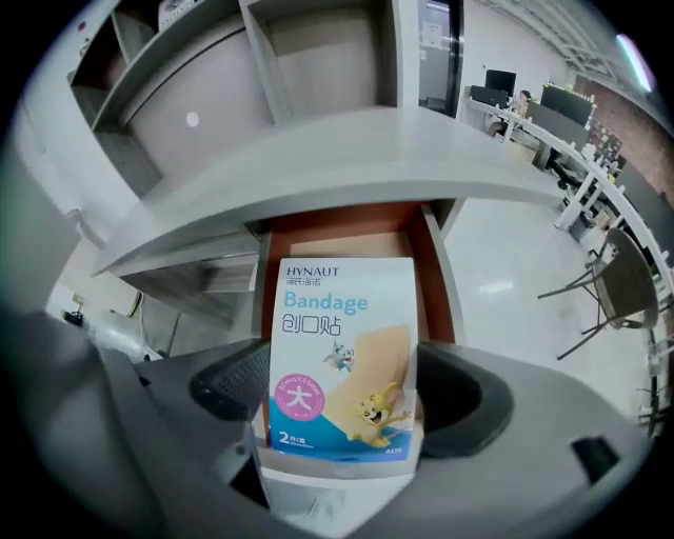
Give the depth of the bandage box near x=342, y=338 relative to the camera. In mm, please.

82 mm

I'd like the distance from the camera to point x=311, y=312. In mm, please.

89 mm

Check: point x=230, y=205 nearer than 40 mm to camera?

no

